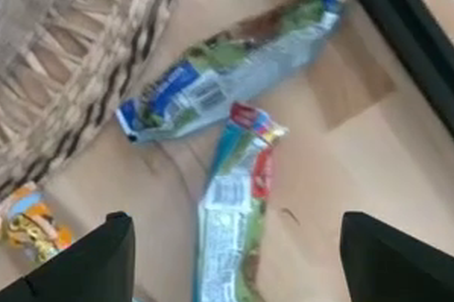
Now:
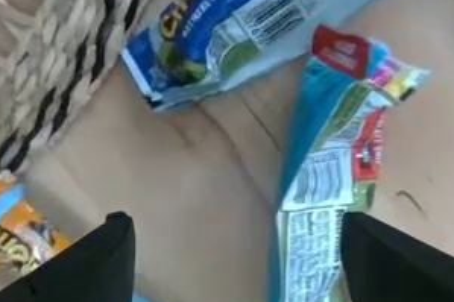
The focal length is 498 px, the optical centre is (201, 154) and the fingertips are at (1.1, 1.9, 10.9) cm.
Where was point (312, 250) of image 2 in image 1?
[222, 237]
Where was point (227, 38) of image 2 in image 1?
[178, 105]
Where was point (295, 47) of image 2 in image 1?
[219, 114]
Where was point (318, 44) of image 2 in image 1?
[232, 113]
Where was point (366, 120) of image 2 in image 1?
[257, 158]
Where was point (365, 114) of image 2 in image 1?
[255, 152]
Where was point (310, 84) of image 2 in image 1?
[226, 134]
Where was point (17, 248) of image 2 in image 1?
[34, 229]
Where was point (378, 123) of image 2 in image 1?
[267, 162]
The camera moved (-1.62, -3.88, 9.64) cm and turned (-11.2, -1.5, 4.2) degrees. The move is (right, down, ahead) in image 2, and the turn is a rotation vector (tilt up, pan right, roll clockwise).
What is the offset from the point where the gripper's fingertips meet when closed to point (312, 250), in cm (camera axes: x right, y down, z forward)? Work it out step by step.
Same point in image 1: (222, 237)
Lens distortion: small
Corrected for the turn = (222, 237) rotated by (11.2, 1.5, -4.2) degrees = (237, 137)
Parallax in y = 137 − 250 = -113 px
Pixels from centre = 137 − 154 = -17 px
Depth = (focal length × move down − pixels from centre × move ahead) / parallax = (498 × (-3.88) − (-17) × 9.64) / (-113) = (-1932.24 − (-163.88)) / (-113) = -1768.36 / (-113) = 15.6 cm
Right of the camera = (x − centre x) × depth / focal length = (312 − 201) × 15.6 / 498 = 3.5 cm
Down from the camera = (y − centre y) × depth / focal length = (250 − 154) × 15.6 / 498 = 3.0 cm
Offset = (right, down, depth) − fingertips = (3.5, 3.0, 15.6) − (1.1, 1.9, 10.9) = (2.4, 1.1, 4.7) cm
Would the fingertips close on that exact spot? no
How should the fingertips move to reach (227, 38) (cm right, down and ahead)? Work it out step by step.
Same point in image 1: (178, 105)
Lens distortion: small
Corrected for the turn = (178, 105) rotated by (11.2, 1.5, -4.2) degrees = (183, 5)
Parallax in x = 183 − 227 = -44 px
Pixels from centre = 183 − 201 = -18 px
Depth = (focal length × move right − pixels from centre × move ahead) / parallax = (498 × (-1.62) − (-18) × 9.64) / (-44) = (-806.76 − (-173.52)) / (-44) = -633.24 / (-44) = 14.4 cm
Right of the camera = (x − centre x) × depth / focal length = (227 − 201) × 14.4 / 498 = 0.8 cm
Down from the camera = (y − centre y) × depth / focal length = (38 − 154) × 14.4 / 498 = -3.4 cm
Offset = (right, down, depth) − fingertips = (0.8, -3.4, 14.4) − (1.1, 1.9, 10.9) = (-0.3, -5.3, 3.5) cm
Would the fingertips close on that exact spot? no
